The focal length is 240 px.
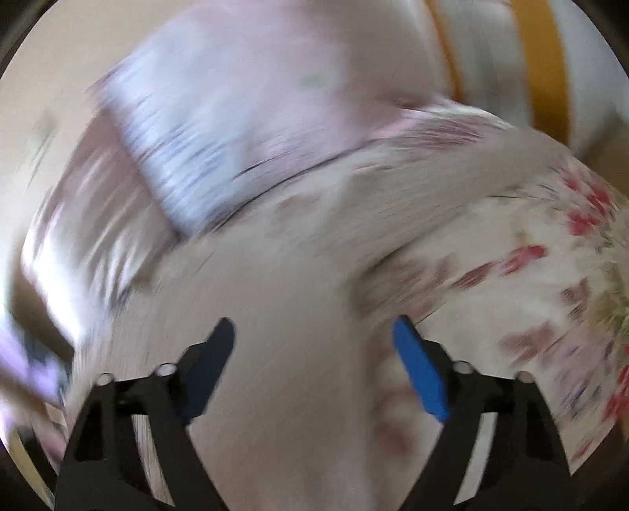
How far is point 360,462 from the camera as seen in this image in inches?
3.73

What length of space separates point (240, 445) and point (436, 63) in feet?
2.368

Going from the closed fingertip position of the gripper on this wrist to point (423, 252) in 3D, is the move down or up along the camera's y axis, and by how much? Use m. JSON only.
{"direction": "up", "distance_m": 0.039}

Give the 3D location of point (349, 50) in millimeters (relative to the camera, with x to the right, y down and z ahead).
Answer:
(54, -311, 268)

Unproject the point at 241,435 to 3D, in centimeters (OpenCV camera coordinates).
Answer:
(-4.8, 12.1, 12.5)

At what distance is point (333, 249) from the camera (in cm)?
22.2

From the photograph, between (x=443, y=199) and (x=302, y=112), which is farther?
(x=302, y=112)

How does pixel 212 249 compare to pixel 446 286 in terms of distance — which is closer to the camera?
pixel 446 286

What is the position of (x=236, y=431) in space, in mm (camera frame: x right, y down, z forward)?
(-53, 121, 129)

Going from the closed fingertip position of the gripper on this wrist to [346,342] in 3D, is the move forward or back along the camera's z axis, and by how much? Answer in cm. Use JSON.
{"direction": "forward", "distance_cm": 2.2}

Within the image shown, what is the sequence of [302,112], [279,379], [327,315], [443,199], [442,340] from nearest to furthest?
[442,340] < [279,379] < [327,315] < [443,199] < [302,112]

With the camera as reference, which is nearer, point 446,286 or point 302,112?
point 446,286

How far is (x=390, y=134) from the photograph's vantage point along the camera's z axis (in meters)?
0.350

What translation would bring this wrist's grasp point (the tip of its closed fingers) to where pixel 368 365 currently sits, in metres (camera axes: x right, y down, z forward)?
(0.032, 0.031, 0.007)

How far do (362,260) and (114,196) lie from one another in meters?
0.425

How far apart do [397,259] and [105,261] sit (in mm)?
484

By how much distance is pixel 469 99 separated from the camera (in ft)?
1.454

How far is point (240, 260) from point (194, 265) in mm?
91

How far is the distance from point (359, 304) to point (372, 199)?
0.129m

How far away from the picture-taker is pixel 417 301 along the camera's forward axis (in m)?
0.151

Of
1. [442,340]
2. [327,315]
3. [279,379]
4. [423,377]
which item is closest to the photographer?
[423,377]

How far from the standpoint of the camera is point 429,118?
34.2 cm

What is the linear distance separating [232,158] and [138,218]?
20.2cm

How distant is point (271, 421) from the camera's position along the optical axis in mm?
127

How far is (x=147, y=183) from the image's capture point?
1.145ft

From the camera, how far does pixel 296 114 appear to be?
30.3cm

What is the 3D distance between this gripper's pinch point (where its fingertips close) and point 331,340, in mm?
34
